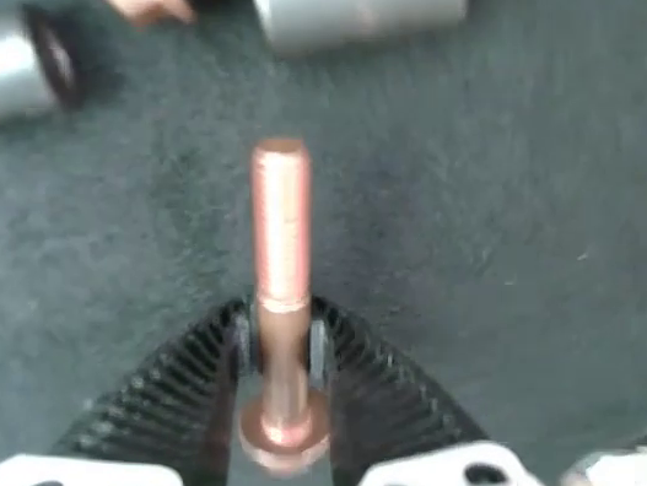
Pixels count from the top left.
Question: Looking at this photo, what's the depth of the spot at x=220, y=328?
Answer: 0.111m.

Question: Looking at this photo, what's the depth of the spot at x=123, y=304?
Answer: 0.128m.

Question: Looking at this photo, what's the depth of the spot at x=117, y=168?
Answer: 0.110m.

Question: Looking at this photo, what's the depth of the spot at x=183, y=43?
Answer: 0.100m.

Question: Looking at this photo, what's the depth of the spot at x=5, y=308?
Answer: 0.123m.

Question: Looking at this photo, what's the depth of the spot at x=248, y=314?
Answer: 0.120m.

